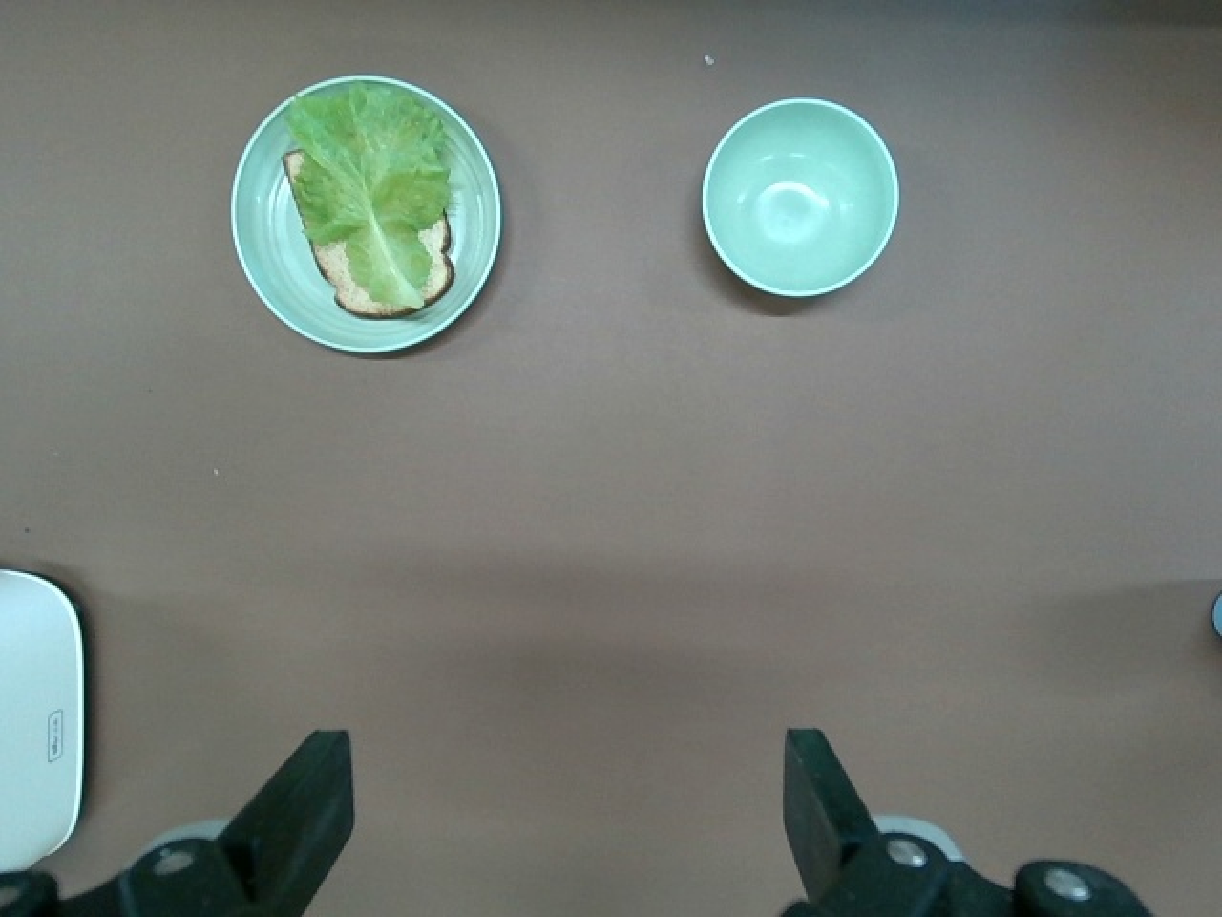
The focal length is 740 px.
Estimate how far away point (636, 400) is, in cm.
57.2
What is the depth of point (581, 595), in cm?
58.4
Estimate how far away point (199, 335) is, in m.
0.573
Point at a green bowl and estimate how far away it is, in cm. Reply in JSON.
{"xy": [799, 199], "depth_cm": 54.6}
